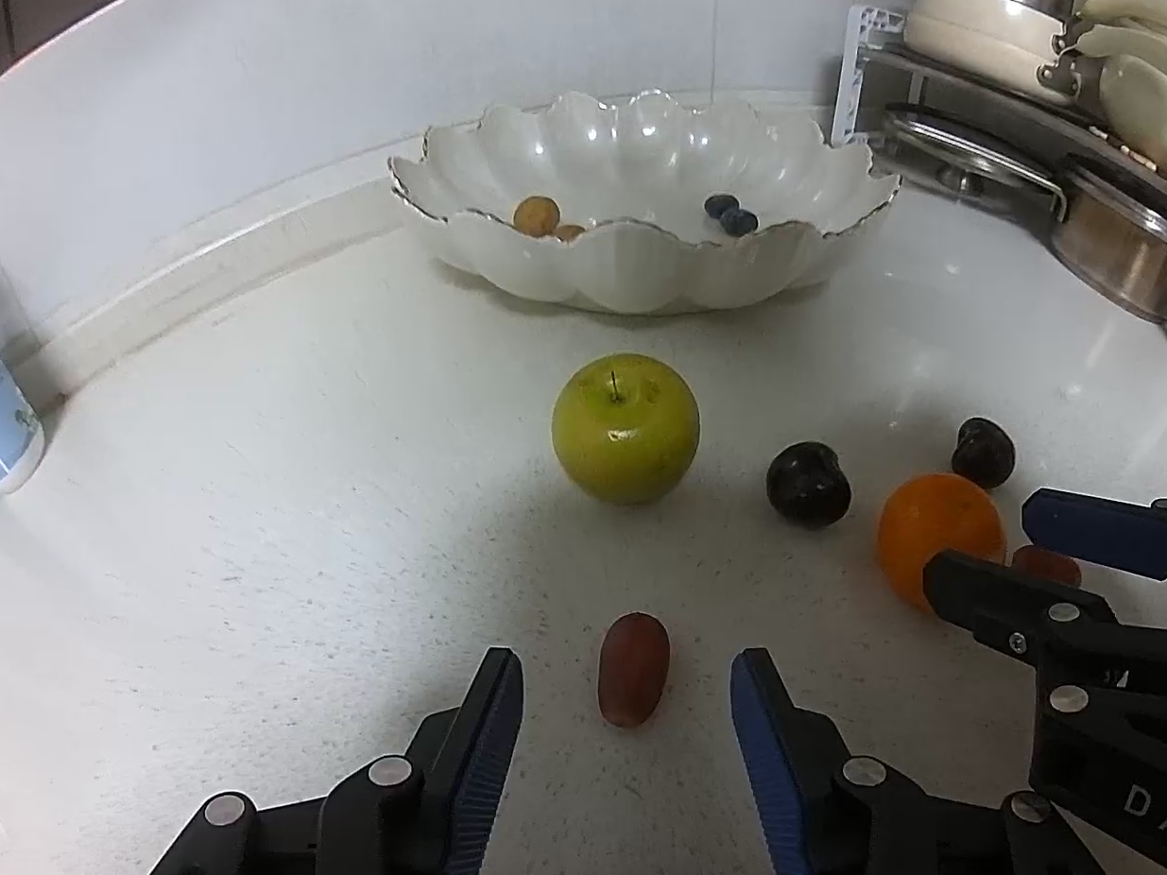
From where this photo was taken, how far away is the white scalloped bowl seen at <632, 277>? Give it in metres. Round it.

Around 0.22 metres.

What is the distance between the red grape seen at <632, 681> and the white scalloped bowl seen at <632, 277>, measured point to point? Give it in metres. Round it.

Looks like 0.15 metres.

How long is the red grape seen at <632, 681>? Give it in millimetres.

It measures roughly 32 millimetres.

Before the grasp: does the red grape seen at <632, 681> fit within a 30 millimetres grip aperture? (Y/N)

Y

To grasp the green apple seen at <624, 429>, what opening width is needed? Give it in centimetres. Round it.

That'd be about 5 centimetres.

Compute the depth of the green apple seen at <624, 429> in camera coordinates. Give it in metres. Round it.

About 0.17 metres from the camera.

